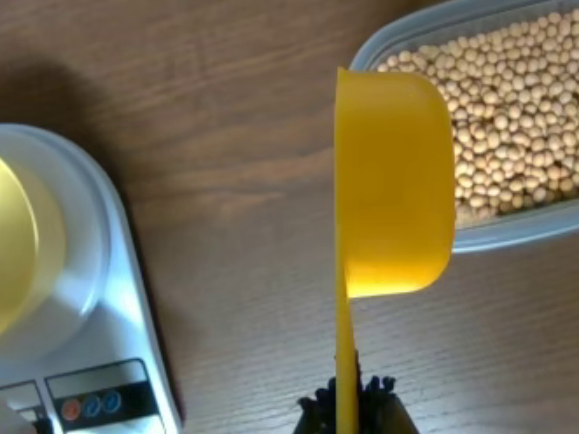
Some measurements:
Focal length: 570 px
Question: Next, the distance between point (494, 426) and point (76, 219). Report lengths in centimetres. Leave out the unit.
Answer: 28.0

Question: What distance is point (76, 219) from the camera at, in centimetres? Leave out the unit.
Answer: 34.4

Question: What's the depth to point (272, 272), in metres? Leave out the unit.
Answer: 0.360

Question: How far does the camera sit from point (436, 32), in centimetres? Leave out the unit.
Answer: 27.8

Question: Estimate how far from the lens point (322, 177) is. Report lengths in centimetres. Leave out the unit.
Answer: 35.4

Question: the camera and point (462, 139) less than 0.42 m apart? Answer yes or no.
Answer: yes

